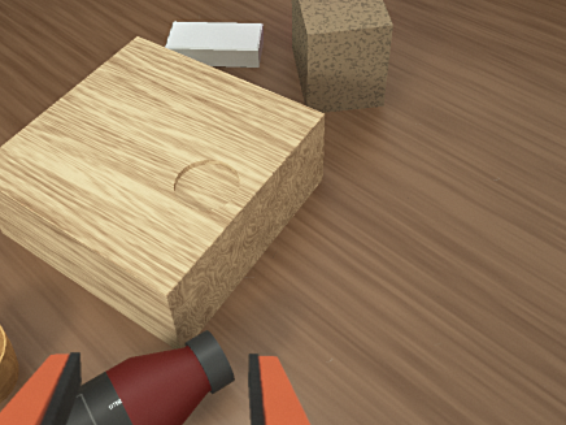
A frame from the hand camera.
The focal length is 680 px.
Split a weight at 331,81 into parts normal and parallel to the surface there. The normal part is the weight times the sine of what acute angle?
0 degrees
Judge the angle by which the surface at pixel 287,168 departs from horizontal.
89 degrees
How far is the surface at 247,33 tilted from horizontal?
0 degrees
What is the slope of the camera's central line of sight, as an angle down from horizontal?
52 degrees
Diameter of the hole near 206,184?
1.5 inches
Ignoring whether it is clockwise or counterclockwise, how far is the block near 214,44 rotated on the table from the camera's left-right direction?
5 degrees
